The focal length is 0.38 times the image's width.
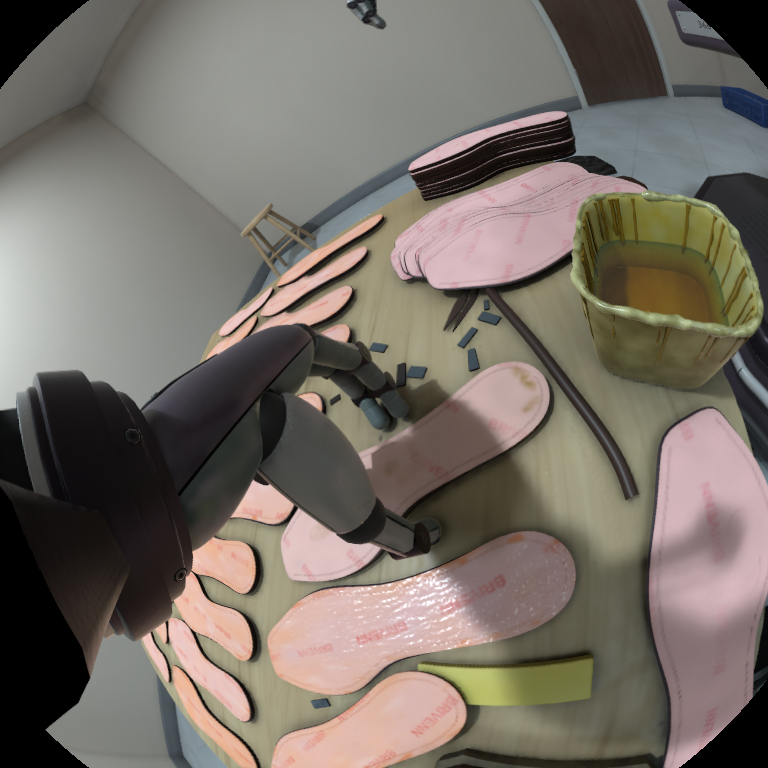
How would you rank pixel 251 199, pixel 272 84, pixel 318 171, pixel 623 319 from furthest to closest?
pixel 251 199 → pixel 318 171 → pixel 272 84 → pixel 623 319

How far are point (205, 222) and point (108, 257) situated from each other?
87.6 cm

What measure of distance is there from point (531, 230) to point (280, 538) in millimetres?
347

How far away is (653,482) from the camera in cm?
9.7

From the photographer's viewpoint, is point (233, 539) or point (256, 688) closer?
point (256, 688)

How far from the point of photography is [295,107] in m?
1.215

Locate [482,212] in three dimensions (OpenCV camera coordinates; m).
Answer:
(0.098, -0.171, 0.245)

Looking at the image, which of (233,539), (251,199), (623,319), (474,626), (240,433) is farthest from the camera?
(251,199)

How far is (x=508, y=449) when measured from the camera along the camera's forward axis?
152mm

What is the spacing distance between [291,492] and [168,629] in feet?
1.671

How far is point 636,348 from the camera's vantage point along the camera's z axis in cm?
9.8

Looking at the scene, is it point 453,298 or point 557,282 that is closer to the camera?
point 557,282

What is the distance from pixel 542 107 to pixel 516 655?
2.316 metres

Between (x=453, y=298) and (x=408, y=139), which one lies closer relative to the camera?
(x=453, y=298)

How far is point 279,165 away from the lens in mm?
1590

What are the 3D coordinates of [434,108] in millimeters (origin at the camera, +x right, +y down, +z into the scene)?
(314, -1713, 1221)

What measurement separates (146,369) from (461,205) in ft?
5.700

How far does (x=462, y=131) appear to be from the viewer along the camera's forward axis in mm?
1338

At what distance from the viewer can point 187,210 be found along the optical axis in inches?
62.97

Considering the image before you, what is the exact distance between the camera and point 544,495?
13.2cm

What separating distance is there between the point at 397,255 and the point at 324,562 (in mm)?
303

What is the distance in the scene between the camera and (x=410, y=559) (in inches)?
6.17

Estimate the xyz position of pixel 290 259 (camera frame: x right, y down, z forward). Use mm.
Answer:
(-726, -967, 2048)
